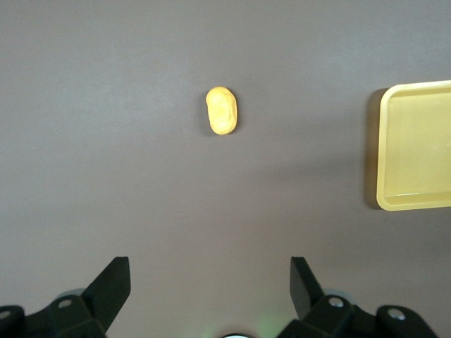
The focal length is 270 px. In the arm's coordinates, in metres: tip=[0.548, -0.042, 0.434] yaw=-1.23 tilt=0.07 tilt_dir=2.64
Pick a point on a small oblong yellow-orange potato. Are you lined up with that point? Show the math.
Small oblong yellow-orange potato: at (221, 101)
Where the gripper would land: (232, 174)
Gap right in the image ~ -0.016 m
Gap up in the image ~ 0.147 m
Image right, in the arm's axes = (cos(yaw), sin(yaw)) = (cos(-1.23), sin(-1.23)) = (0.334, -0.942)
Image up, in the arm's axes = (-sin(yaw), cos(yaw)) = (0.942, 0.334)
Move = gap right * image right + gap up * image up = -0.016 * (0.334, -0.942) + 0.147 * (0.942, 0.334) = (0.133, 0.064) m
Target = tip + move = (0.548, -0.042) + (0.133, 0.064) = (0.681, 0.022) m
Distance to move = sqrt(0.133**2 + 0.064**2) = 0.148 m
Lined up (within 0.02 m)? 0.148 >= 0.02, so no
